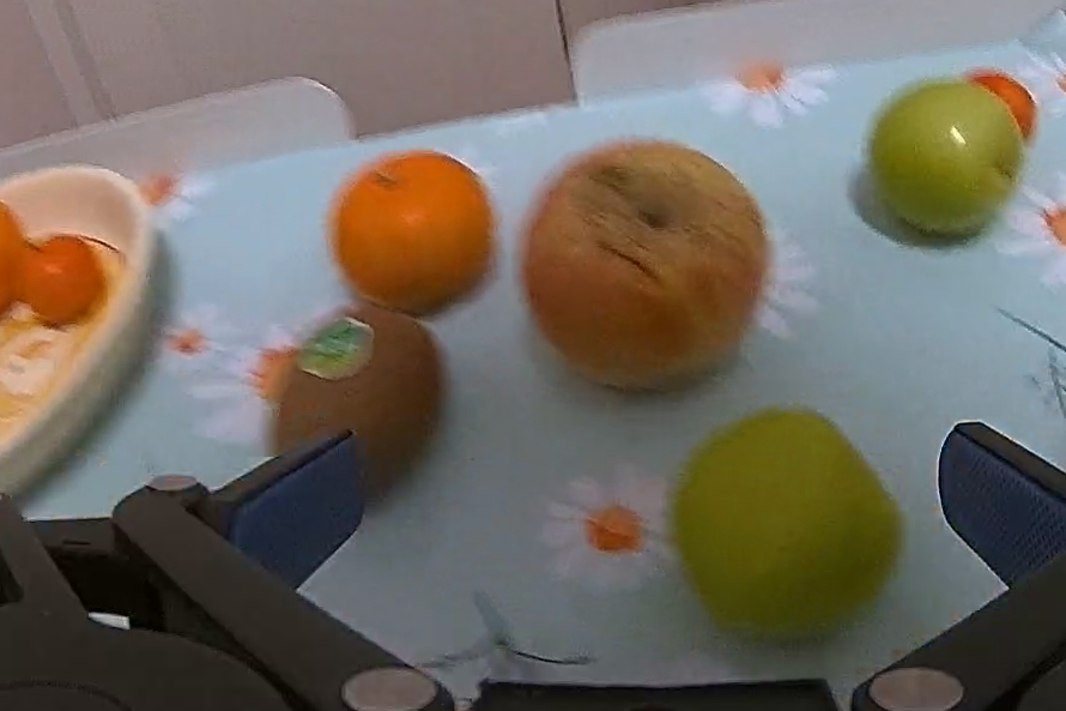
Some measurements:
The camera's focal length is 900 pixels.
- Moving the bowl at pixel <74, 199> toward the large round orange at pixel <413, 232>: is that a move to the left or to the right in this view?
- Right.
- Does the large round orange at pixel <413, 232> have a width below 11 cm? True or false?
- True.
